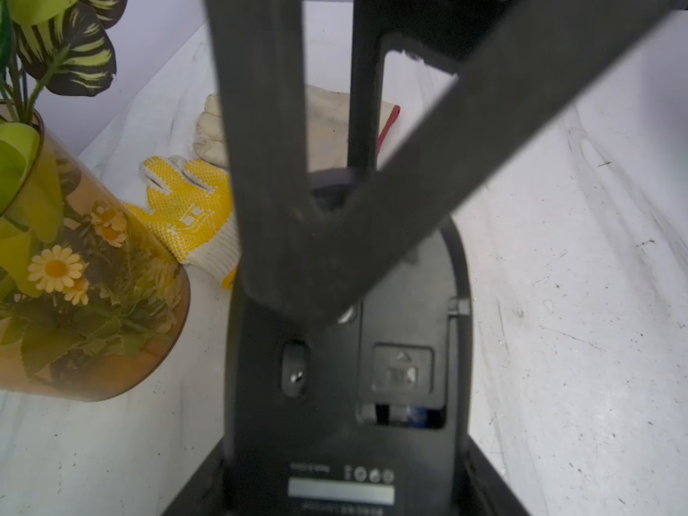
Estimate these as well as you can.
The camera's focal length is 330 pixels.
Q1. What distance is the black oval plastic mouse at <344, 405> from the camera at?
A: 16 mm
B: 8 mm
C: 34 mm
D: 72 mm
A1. D: 72 mm

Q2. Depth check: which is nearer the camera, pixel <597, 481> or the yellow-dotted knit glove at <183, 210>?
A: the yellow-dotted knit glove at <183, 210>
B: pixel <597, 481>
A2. B: pixel <597, 481>

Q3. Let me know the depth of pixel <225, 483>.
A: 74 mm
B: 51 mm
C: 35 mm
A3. A: 74 mm

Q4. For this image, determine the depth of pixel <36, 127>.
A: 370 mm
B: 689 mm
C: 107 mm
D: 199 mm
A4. D: 199 mm

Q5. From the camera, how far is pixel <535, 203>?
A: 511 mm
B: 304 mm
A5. B: 304 mm

